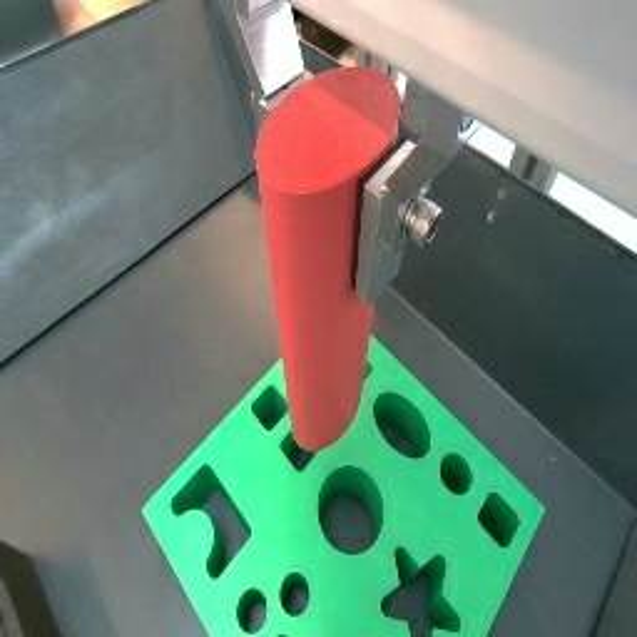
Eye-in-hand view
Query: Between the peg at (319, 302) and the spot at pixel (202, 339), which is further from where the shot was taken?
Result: Looks like the spot at pixel (202, 339).
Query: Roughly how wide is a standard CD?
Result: A standard CD is about 12 centimetres across.
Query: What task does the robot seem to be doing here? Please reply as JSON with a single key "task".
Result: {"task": "inserting a peg into a matching hole"}
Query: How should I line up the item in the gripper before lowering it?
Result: Keep it upright and match its oval outline.
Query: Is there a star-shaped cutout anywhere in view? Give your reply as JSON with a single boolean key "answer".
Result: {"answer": true}
